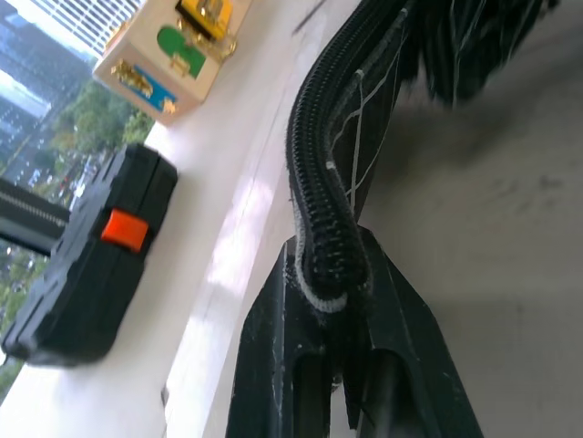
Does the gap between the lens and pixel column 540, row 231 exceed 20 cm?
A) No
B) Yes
A) No
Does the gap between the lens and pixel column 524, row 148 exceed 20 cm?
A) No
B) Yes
A) No
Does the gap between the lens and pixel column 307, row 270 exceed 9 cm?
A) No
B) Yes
A) No
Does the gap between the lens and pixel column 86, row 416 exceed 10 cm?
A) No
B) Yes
B) Yes
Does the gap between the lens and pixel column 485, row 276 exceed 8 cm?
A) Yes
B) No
A) Yes
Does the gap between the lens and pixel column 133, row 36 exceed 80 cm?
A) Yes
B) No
B) No
